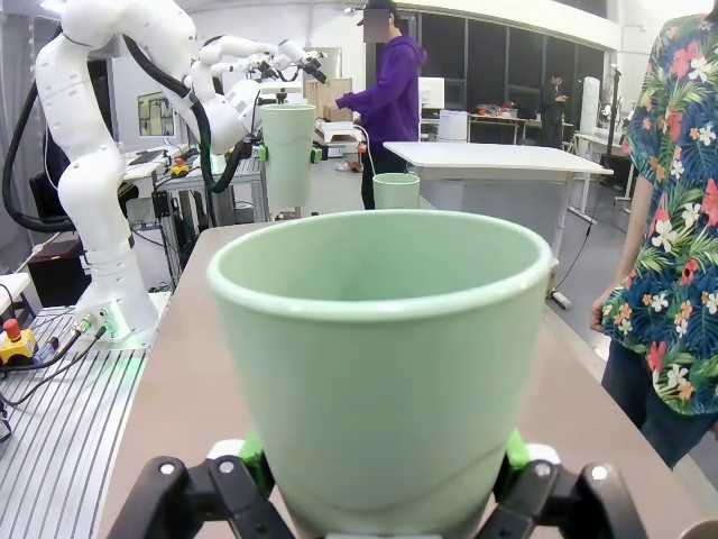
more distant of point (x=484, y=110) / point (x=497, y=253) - point (x=484, y=110)
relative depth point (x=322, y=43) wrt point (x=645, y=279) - 4292 mm
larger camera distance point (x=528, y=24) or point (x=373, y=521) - point (x=528, y=24)
